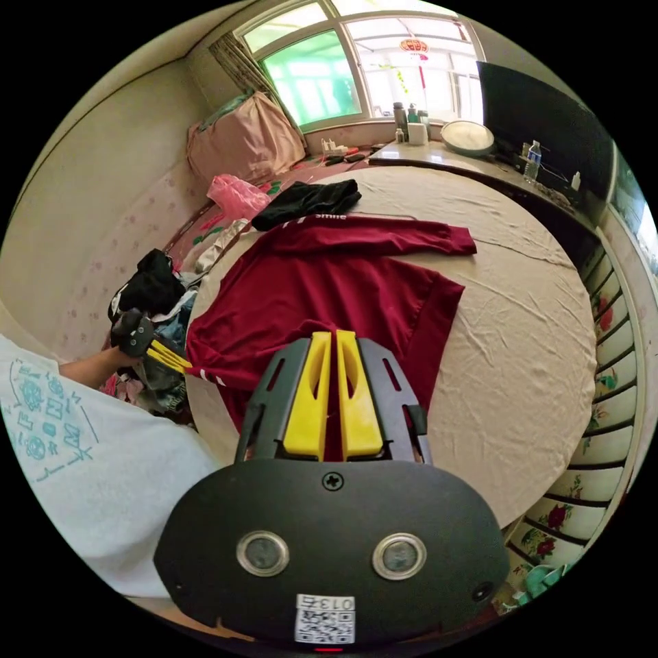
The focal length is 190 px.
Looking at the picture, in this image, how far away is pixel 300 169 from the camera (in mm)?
1131

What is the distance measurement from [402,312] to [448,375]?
0.443ft

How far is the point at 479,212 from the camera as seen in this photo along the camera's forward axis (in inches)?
15.93

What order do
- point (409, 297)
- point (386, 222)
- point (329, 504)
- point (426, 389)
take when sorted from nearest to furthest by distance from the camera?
point (329, 504) → point (426, 389) → point (409, 297) → point (386, 222)

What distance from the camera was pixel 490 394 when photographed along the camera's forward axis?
0.233m

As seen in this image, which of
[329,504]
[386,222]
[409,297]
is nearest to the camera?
[329,504]

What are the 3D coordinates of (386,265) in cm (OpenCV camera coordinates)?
(12.5, -14.6, 38.8)

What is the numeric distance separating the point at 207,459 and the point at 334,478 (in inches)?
14.77

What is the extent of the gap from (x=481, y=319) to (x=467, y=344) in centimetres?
6.6

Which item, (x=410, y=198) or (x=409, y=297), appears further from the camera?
(x=410, y=198)

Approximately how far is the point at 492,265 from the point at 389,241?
253mm

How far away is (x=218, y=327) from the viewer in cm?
44.4

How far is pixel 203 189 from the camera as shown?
151.6 cm

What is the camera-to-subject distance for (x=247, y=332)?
40.6 centimetres

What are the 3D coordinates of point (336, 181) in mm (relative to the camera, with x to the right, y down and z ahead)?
(33, -651, 674)

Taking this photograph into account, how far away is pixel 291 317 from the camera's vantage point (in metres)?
0.394

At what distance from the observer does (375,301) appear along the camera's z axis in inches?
13.61

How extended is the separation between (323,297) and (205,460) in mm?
399

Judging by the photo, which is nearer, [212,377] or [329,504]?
[329,504]

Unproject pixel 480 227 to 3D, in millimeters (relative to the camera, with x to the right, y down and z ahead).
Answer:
(421, -293, 380)

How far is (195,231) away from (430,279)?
182.9 cm

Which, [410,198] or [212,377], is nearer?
[212,377]

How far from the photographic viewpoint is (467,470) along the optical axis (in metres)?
0.195
